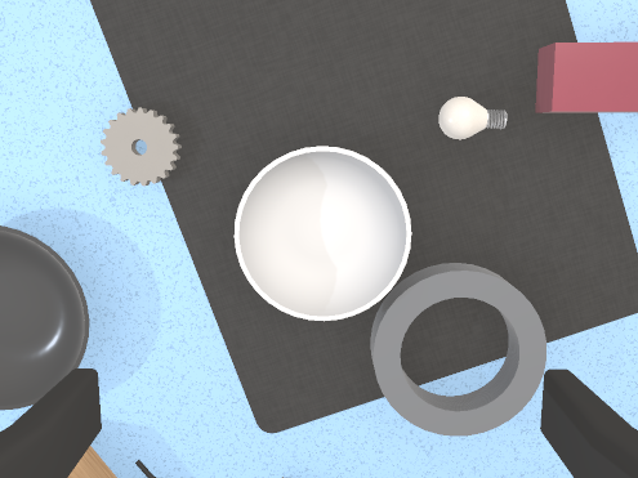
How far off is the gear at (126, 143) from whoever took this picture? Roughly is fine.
16 in.

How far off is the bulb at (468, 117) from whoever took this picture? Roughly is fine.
15 in.

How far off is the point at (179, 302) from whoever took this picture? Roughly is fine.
17 in.

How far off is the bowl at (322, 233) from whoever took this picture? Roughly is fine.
16 in.

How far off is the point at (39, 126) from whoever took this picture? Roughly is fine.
16 in.

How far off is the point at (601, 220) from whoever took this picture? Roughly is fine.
16 in.

